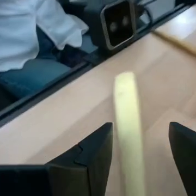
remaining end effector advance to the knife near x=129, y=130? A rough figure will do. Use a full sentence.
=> For the fingertips to be even with the knife near x=129, y=130, the arm must advance 1 centimeter.
